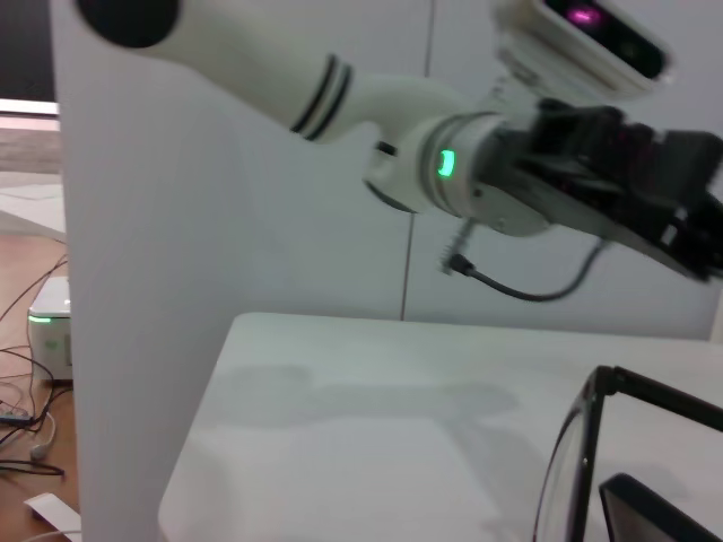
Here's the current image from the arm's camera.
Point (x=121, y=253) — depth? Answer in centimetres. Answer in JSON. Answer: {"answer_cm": 70.9}
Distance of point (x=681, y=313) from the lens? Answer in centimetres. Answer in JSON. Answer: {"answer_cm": 88.3}
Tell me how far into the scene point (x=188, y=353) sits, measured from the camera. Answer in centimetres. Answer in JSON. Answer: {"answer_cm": 74.5}
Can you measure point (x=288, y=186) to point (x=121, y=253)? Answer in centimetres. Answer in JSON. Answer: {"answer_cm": 18.5}
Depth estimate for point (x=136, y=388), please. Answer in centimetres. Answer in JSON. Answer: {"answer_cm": 74.5}
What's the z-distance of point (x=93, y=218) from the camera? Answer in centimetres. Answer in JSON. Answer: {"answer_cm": 69.4}
